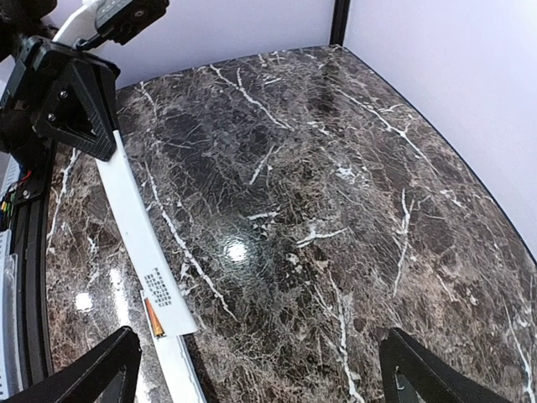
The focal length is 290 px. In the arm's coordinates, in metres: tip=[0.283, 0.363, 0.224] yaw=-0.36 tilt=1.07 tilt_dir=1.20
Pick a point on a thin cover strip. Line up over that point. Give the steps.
Thin cover strip: at (144, 249)
Where the gripper would land: (259, 370)
Gap right in the image ≈ -0.078 m
Gap up in the image ≈ 0.068 m
Image right, in the arm's axes = (cos(yaw), sin(yaw)) = (cos(-0.36), sin(-0.36)) = (0.936, -0.352)
Image up, in the arm's axes = (-sin(yaw), cos(yaw)) = (0.352, 0.936)
Move = gap right · image right + gap up · image up = -0.078 · (0.936, -0.352) + 0.068 · (0.352, 0.936) = (-0.049, 0.091) m
Goal = tip + move = (0.283, 0.363) + (-0.049, 0.091) = (0.234, 0.454) m
Distance to move = √((-0.049)² + 0.091²) = 0.103 m
Lined up already (within 0.02 m)? 0.103 ≥ 0.02, so no
